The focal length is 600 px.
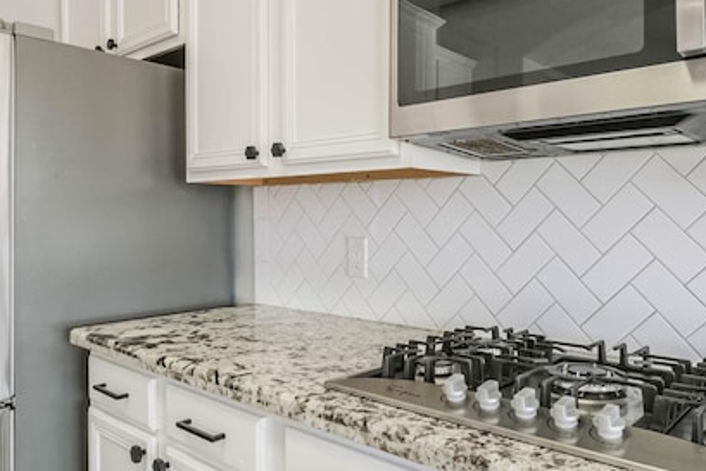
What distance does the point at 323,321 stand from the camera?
72.3 inches

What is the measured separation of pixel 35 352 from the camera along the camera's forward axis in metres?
1.72

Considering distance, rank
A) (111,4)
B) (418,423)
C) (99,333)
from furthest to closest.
(111,4), (99,333), (418,423)

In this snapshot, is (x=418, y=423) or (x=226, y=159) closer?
(x=418, y=423)

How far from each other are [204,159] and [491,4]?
1.06 meters

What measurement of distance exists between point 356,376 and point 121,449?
0.78 meters

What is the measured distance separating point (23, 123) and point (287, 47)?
0.77 meters

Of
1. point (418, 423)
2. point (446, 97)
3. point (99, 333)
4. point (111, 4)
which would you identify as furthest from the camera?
point (111, 4)

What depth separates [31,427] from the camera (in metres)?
1.72

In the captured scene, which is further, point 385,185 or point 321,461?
point 385,185

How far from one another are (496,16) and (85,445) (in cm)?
164

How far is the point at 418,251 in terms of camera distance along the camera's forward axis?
171cm

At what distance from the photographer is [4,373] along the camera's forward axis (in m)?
1.67

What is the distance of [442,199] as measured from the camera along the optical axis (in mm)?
1653

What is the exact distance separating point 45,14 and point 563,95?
94.5 inches

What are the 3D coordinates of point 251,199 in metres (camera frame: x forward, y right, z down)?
(2.21, -0.37, -0.13)

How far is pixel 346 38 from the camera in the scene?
57.1 inches

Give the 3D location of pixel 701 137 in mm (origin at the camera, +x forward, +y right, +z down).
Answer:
(1136, 673, -190)

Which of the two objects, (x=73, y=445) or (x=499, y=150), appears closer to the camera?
(x=499, y=150)

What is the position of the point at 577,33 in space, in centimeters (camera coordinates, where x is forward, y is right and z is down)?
(102, 39, -35)

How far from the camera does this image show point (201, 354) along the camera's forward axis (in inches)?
56.0

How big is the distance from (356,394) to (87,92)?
4.25ft

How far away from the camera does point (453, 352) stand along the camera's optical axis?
124 centimetres
